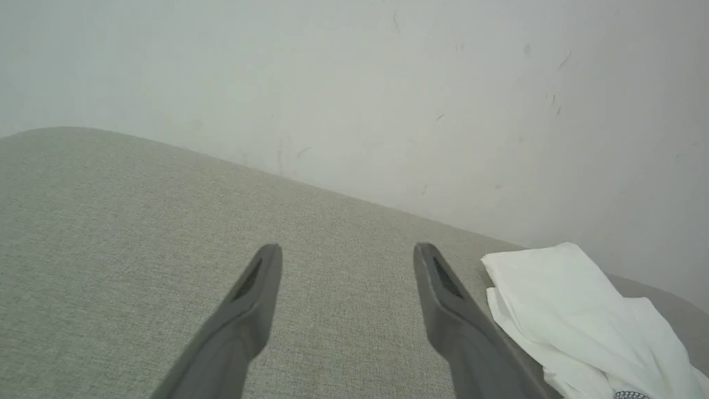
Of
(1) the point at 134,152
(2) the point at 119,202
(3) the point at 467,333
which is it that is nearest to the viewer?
(3) the point at 467,333

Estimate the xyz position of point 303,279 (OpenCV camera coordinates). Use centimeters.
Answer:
(-4.0, 6.4, 27.1)

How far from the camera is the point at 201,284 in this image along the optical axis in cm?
23.8

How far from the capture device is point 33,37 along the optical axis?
0.499 metres

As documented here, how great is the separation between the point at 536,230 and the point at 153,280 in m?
0.636

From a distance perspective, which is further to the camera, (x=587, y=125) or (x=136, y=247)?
(x=587, y=125)

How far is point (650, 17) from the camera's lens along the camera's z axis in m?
0.470

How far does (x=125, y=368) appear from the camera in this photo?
178 mm

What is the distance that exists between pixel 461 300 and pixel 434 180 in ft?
1.754

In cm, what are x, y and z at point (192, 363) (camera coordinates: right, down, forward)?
(-3.1, 3.1, 6.4)

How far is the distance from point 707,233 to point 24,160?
107.6 cm

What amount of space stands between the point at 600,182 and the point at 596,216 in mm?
72

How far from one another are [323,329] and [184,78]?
46.9 centimetres

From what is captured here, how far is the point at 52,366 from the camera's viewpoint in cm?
16.8

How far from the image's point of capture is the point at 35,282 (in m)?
0.204

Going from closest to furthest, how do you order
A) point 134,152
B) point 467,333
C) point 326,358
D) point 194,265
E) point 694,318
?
point 467,333 → point 326,358 → point 194,265 → point 134,152 → point 694,318

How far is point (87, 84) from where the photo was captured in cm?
53.1

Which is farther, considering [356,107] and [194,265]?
[356,107]

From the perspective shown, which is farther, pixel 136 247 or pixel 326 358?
pixel 136 247

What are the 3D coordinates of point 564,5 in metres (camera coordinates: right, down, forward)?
(0.297, -0.275, 0.468)

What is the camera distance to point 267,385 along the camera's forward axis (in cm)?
19.1

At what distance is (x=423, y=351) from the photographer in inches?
9.49

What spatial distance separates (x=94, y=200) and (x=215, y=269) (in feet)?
0.439
